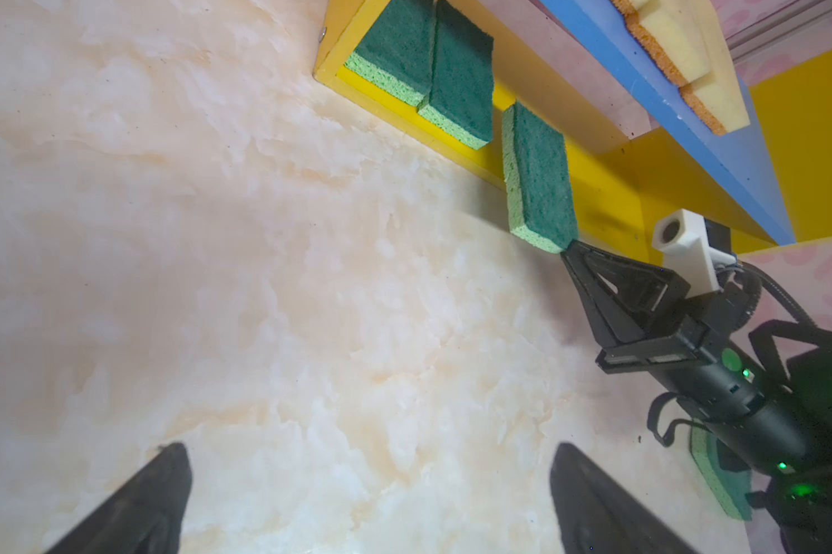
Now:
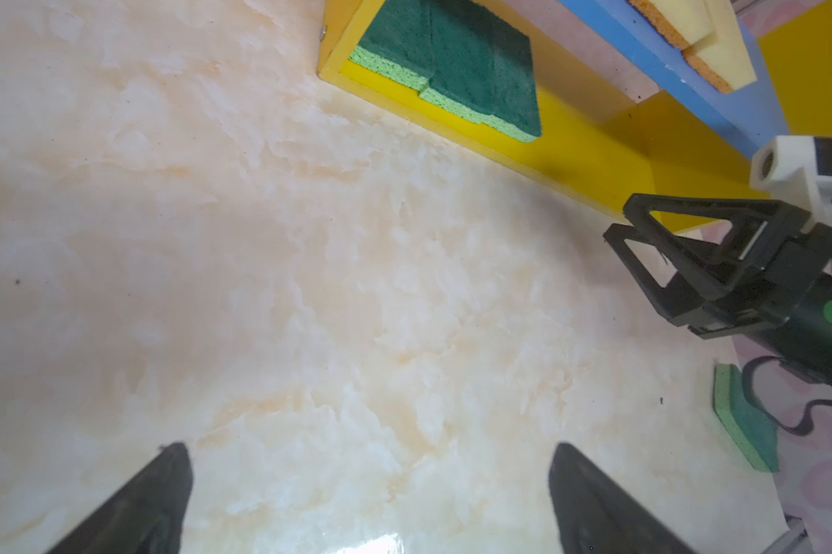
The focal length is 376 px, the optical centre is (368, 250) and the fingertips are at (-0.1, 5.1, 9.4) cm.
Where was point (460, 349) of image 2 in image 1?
[439, 371]
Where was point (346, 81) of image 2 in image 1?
[341, 85]
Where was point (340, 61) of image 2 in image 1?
[336, 64]
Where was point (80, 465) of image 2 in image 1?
[8, 470]
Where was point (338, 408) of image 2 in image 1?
[305, 424]
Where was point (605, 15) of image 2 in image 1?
[607, 42]
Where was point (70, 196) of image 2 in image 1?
[31, 172]
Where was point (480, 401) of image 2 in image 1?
[457, 428]
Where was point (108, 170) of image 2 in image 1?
[77, 149]
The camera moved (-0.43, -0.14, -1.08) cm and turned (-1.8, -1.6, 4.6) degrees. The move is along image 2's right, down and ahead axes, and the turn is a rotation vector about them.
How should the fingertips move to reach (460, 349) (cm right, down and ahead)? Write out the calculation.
In image 1: (439, 371)
Lens distortion: small
Without the rotation = (439, 371) rotated by (1.8, 1.6, -4.6) degrees = (458, 352)
Disparity in y = 352 − 349 = 3 px, too small to triangulate
Estimated depth ≈ 28.9 cm
Right of the camera ≈ 7.1 cm
Down from the camera ≈ 7.1 cm
Offset = (right, down, depth) − fingertips = (7.1, 7.1, 28.9) − (-0.1, 5.1, 9.4) = (7.2, 2.0, 19.5) cm
Between the fingers? no
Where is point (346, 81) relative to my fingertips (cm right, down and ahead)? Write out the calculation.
In image 1: (341, 85)
Lens distortion: small
Without the rotation = (341, 85) rotated by (1.8, 1.6, -4.6) degrees = (337, 73)
Disparity in x = 337 − 346 = -9 px, too small to triangulate
Estimated depth ≈ 28.8 cm
Right of the camera ≈ -1.7 cm
Down from the camera ≈ -12.2 cm
Offset = (right, down, depth) − fingertips = (-1.7, -12.2, 28.8) − (-0.1, 5.1, 9.4) = (-1.6, -17.3, 19.4) cm
Between the fingers? no
